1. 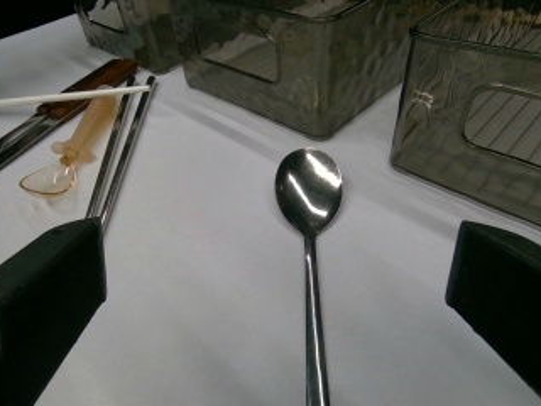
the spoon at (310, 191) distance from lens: 7.8 inches
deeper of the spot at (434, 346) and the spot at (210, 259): The spot at (210, 259)
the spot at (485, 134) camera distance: 9.1 inches
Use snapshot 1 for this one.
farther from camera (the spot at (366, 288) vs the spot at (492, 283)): The spot at (366, 288)
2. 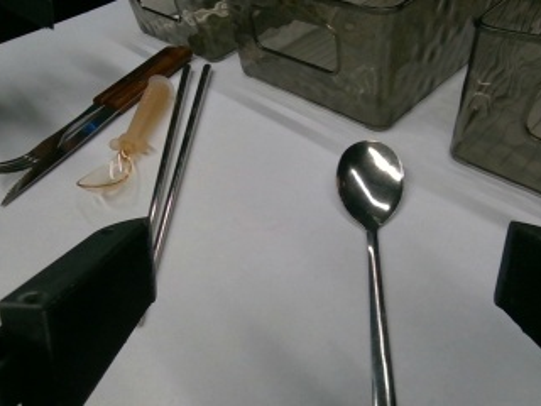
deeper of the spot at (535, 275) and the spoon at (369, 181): The spoon at (369, 181)
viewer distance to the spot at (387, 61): 8.0 inches
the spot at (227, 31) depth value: 13.2 inches
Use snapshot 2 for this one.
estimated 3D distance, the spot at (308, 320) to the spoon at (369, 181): 3.2 inches
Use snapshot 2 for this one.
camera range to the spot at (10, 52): 17.6 inches
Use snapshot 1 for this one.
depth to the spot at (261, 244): 7.3 inches
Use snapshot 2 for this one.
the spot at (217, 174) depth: 9.3 inches
